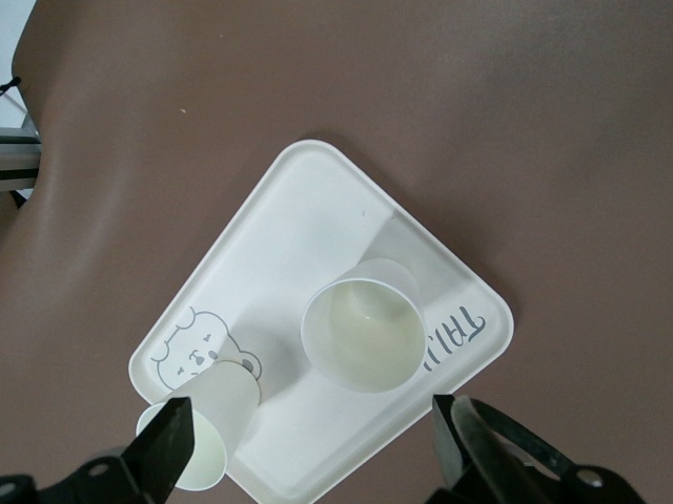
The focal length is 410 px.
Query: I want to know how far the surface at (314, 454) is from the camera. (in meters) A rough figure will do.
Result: Roughly 0.37 meters.
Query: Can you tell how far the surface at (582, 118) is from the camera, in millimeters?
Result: Roughly 259 millimeters.
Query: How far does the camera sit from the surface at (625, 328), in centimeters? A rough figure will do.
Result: Roughly 28 centimeters.
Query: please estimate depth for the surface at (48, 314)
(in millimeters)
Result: Roughly 415 millimeters.
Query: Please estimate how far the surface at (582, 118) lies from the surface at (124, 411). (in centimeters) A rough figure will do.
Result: Roughly 49 centimeters.
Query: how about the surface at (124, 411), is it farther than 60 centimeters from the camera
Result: No.
